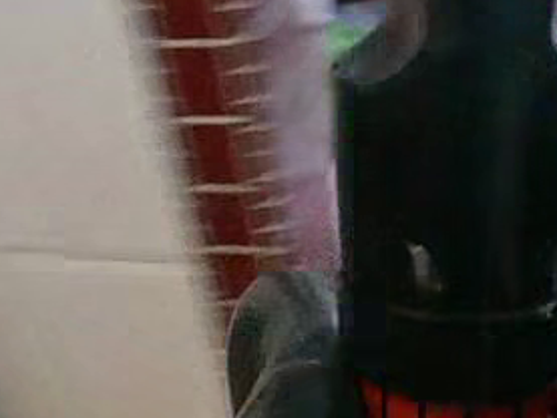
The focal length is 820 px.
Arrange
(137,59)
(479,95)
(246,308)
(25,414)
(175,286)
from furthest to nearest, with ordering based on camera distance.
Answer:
(25,414), (175,286), (137,59), (246,308), (479,95)

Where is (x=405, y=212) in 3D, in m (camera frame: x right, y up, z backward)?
(0.010, 0.000, -0.066)

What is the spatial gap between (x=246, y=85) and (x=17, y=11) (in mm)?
146

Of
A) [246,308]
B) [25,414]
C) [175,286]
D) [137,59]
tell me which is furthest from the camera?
[25,414]

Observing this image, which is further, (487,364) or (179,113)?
(179,113)

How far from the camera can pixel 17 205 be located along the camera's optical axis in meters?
0.642

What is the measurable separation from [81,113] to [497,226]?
53.1 cm

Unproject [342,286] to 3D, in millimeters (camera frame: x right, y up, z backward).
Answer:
(6, -7, -75)

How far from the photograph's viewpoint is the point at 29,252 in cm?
66.8

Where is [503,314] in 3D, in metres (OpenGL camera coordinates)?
(0.019, -0.009, -0.066)

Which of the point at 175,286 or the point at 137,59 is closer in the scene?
the point at 137,59

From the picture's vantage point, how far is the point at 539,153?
0.063m

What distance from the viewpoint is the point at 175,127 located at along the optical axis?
1.812 feet

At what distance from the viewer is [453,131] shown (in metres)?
0.063

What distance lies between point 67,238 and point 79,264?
0.97 inches

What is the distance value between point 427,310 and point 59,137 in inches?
21.56

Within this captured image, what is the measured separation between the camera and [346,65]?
2.73 inches

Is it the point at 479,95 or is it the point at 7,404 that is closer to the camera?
the point at 479,95

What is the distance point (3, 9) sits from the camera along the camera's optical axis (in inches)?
21.61

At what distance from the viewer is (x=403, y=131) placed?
64 mm

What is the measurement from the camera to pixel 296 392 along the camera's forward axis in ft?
0.240

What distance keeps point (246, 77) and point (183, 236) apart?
132 mm
